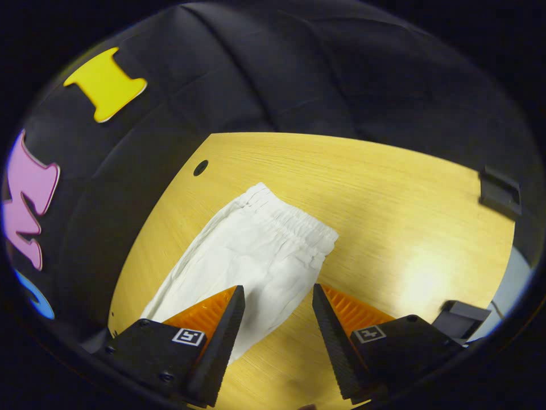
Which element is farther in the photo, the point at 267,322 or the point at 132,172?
the point at 132,172

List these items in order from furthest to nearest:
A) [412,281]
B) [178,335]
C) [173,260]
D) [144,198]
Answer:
[144,198], [173,260], [412,281], [178,335]

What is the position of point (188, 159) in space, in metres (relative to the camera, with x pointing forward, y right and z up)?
(0.520, -0.267, 0.165)

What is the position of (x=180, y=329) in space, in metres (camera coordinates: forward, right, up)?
(0.064, -0.048, -0.073)

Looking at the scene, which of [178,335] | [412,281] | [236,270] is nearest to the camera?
[178,335]

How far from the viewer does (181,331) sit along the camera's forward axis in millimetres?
63

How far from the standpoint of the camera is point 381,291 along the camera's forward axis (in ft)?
0.474

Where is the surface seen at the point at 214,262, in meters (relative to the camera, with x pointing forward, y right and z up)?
(0.244, -0.085, -0.095)

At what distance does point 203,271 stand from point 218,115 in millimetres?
533

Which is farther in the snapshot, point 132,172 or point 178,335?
point 132,172

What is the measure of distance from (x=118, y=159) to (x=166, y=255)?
310 millimetres

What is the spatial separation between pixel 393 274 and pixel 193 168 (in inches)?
20.44

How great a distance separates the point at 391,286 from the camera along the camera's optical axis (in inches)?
5.58

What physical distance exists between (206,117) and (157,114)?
16.7 cm

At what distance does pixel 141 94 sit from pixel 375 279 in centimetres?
64.1

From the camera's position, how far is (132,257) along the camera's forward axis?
0.403 m

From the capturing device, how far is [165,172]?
470 millimetres

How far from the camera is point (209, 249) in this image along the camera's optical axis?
0.258 meters

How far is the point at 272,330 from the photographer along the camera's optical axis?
0.165 metres

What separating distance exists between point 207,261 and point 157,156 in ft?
1.273

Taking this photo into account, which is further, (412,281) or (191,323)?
(412,281)

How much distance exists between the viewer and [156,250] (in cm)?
36.4

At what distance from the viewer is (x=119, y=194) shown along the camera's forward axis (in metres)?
0.368
